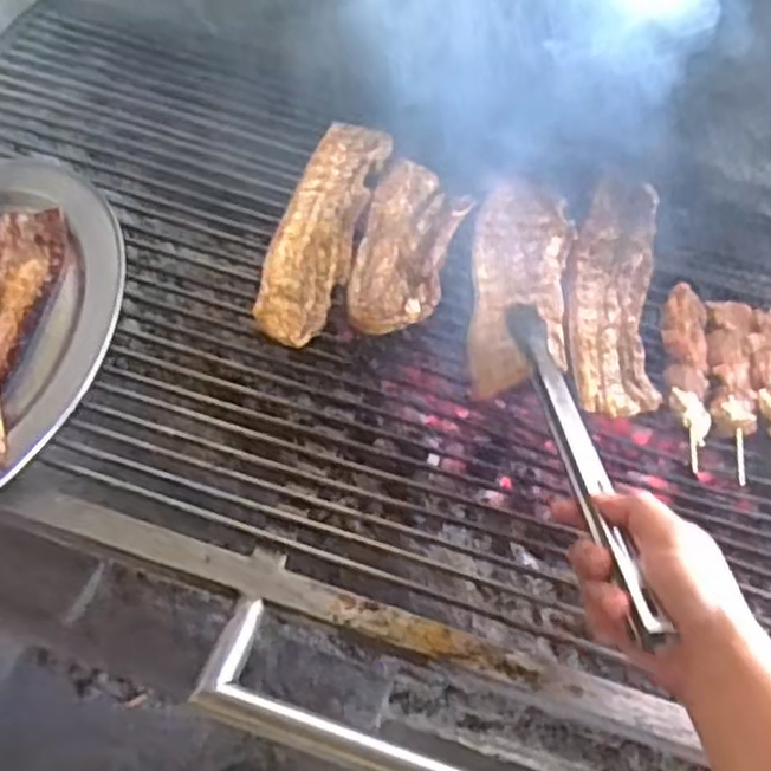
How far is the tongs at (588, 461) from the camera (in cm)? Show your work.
Endpoints: (514, 305), (658, 646)
True size ≈ 26.5 cm
Size in the image = √((658 - 514)² + (646 - 305)²) = 370 px
Focal length ≈ 850 px
Distance from the camera = focal length × true size / size in the image = 850 × 26.5 / 370 = 60.9 cm
